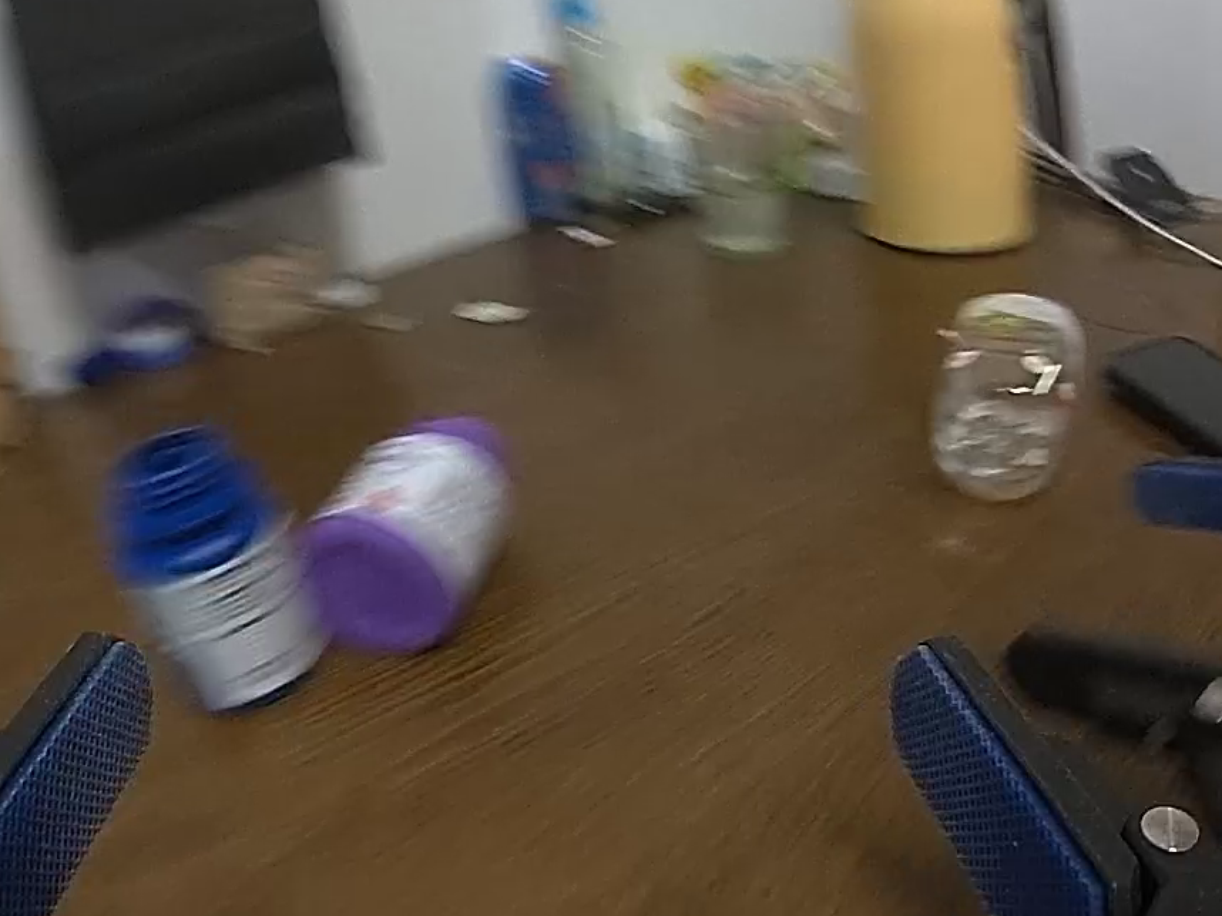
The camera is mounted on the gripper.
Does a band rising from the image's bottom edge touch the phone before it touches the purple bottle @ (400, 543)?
no
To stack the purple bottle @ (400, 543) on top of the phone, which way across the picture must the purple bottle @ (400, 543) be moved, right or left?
right
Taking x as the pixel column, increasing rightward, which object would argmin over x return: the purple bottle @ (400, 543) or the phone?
the purple bottle
